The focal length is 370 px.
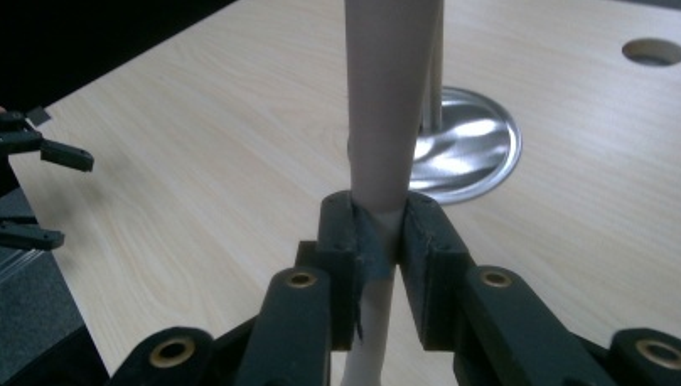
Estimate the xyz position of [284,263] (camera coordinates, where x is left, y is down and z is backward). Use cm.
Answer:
(4.2, 5.3, -27.2)

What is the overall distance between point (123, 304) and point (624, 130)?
1.355 ft

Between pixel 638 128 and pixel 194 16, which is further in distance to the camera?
pixel 194 16

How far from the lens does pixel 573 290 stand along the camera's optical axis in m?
0.22

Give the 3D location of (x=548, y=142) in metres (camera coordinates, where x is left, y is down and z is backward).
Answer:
(-0.170, -0.041, -0.297)

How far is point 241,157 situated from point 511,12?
0.35m

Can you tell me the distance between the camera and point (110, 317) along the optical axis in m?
0.27

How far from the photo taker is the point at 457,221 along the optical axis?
0.877 ft

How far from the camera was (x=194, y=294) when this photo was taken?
10.59 inches

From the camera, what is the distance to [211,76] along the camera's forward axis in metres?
0.44

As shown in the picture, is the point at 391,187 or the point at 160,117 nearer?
the point at 391,187

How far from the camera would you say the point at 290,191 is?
0.31m

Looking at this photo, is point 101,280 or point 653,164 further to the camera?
point 101,280

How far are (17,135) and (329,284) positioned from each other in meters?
0.36

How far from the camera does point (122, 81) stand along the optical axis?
0.48 meters

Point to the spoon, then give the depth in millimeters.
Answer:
[391,95], 70 millimeters

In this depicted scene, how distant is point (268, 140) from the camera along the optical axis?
357mm

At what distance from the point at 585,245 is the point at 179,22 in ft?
2.87
